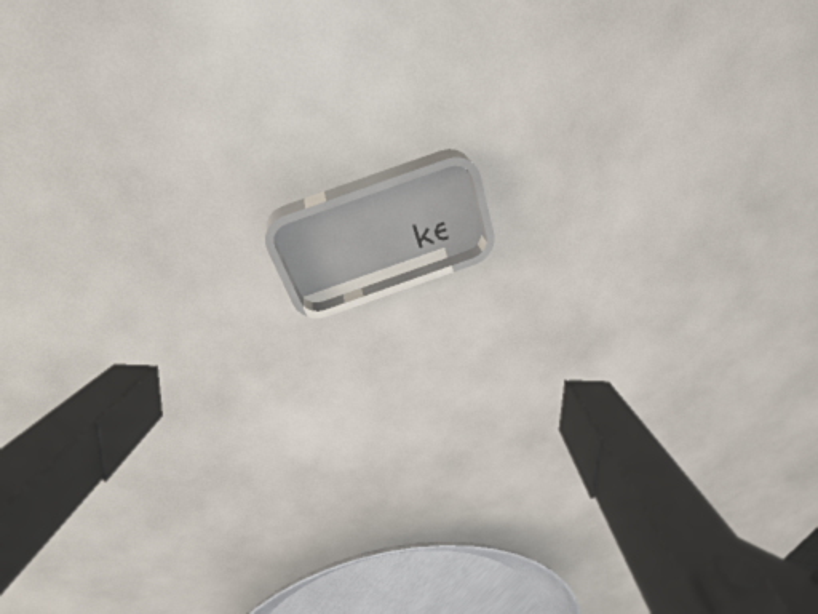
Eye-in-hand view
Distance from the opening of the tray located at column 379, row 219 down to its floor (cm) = 0.8
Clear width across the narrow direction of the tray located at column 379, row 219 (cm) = 4.3
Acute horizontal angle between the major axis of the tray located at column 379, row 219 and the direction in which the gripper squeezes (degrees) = 18
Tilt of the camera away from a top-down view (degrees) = 32
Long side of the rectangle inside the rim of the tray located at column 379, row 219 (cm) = 8.4
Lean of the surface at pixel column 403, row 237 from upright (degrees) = 90
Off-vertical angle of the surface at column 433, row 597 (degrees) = 90
